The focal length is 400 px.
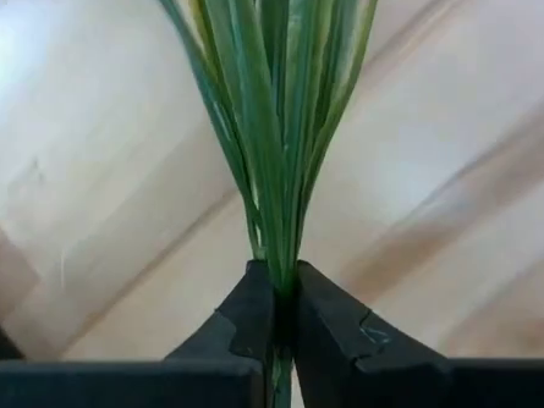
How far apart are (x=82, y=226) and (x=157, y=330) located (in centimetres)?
5.8

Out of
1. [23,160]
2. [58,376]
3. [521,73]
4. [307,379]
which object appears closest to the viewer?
[58,376]

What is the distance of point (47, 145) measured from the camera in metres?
0.175

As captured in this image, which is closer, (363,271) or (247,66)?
(247,66)

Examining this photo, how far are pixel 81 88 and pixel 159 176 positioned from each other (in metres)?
0.054

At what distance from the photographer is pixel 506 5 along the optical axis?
0.155m

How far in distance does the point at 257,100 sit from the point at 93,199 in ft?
0.366

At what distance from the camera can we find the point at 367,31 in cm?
15.7

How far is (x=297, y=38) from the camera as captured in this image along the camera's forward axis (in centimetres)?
9.5

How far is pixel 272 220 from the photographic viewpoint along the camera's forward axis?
0.326 feet

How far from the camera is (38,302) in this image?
0.177 metres

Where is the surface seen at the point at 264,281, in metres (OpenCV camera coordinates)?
(-0.002, 0.018, 0.091)

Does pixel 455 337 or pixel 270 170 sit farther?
pixel 455 337

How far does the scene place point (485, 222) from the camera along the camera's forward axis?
15.7 centimetres

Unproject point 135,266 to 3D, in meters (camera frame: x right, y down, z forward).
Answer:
(-0.061, 0.028, 0.172)

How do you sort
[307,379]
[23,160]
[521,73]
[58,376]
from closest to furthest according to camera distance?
[58,376]
[307,379]
[521,73]
[23,160]

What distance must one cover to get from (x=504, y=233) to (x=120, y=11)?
0.183m

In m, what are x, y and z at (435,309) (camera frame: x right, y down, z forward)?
(0.064, 0.042, 0.160)

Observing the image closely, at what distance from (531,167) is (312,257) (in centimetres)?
8.9

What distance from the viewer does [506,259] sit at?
0.514 ft

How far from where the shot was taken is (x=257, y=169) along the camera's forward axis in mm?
99

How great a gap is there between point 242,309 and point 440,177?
0.372 ft

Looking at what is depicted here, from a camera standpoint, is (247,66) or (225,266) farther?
(225,266)
